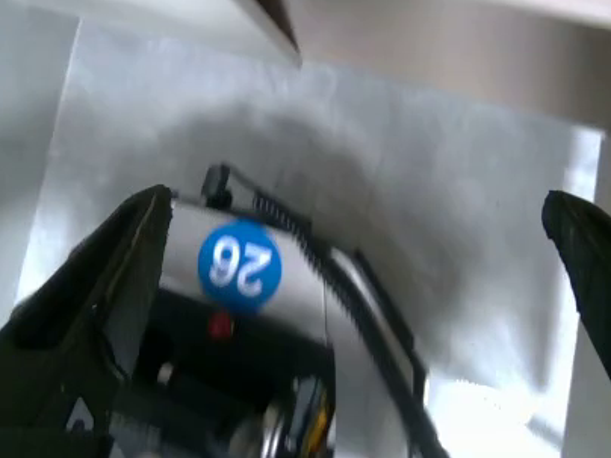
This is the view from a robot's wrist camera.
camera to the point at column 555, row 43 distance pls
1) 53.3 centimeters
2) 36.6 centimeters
1) 53.3 centimeters
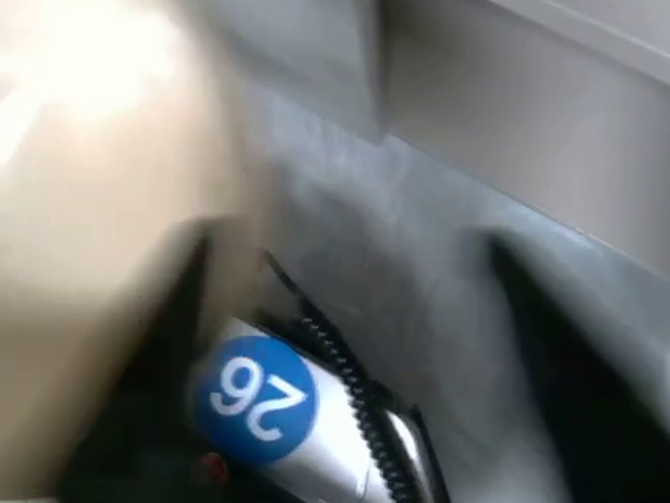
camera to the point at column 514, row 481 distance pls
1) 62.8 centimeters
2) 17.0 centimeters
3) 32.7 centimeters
1) 62.8 centimeters
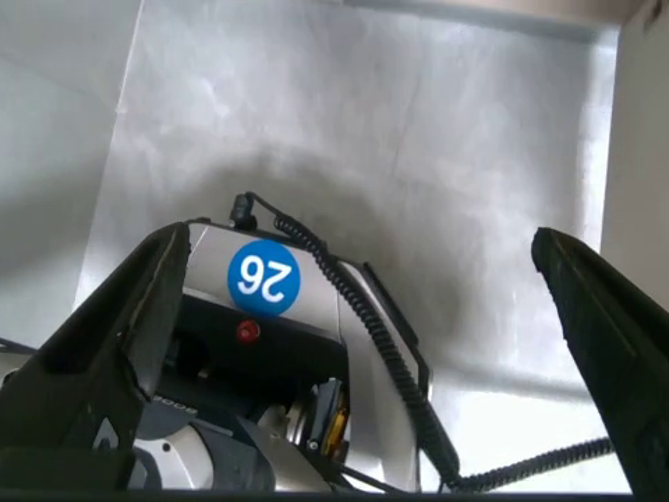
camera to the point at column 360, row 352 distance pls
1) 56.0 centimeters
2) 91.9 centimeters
1) 56.0 centimeters
